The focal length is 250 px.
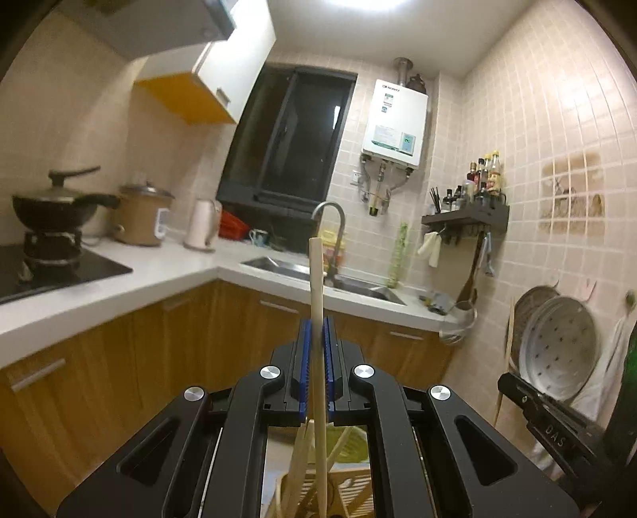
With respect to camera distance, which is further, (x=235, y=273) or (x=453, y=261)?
(x=453, y=261)

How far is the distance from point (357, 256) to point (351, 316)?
622mm

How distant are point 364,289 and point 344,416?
45.54 inches

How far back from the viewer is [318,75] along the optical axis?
4.416ft

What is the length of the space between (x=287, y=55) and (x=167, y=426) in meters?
2.04

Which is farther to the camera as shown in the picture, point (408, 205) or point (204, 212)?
point (408, 205)

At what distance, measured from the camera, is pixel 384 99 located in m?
1.19

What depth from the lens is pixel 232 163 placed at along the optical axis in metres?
1.49

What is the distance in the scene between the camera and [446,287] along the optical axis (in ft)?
3.64

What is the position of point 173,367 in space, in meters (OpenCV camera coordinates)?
(-0.492, 0.350, 0.669)

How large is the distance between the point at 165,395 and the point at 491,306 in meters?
1.21

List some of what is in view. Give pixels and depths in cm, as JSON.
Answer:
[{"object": "upright pale chopstick", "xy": [316, 287], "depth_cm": 12.6}]

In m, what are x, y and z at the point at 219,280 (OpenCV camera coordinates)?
(-0.379, 0.061, 0.886)

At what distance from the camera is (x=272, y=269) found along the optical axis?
1124mm

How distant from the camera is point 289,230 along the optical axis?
150.2 centimetres

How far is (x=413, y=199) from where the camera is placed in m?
1.38

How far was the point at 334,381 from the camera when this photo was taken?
0.261ft

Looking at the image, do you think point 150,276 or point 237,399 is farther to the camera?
point 150,276
